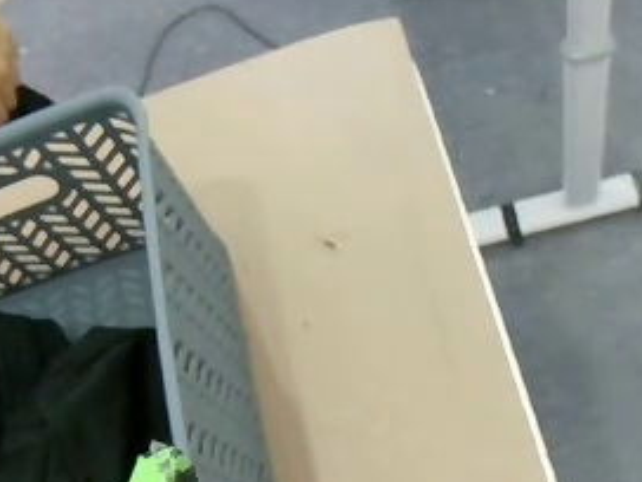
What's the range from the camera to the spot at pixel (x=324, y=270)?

Close to 45.3 centimetres.

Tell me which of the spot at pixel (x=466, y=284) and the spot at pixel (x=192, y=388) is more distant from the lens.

The spot at pixel (x=466, y=284), it's more distant.

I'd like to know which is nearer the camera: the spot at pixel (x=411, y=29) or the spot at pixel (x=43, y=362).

The spot at pixel (x=43, y=362) is in front.

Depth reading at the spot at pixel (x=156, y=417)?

Estimated at 39.1 centimetres.

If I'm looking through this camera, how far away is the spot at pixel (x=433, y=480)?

Approximately 39.1 centimetres.

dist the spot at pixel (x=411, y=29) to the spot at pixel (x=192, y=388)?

approx 141.7 centimetres

